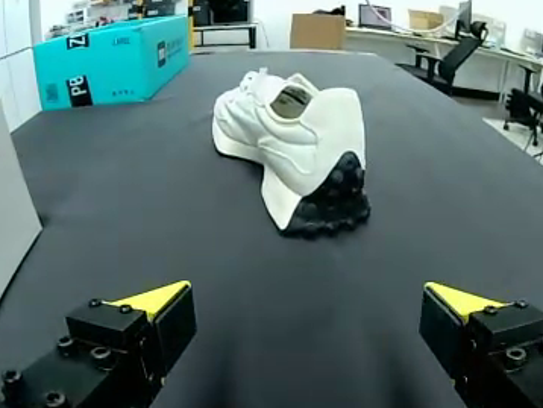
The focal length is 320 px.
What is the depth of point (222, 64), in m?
0.901
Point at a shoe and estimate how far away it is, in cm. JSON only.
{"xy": [284, 125], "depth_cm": 26.2}
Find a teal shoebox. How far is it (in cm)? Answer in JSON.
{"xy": [122, 61], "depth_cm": 52.5}
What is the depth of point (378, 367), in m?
0.166
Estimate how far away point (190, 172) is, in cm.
35.3
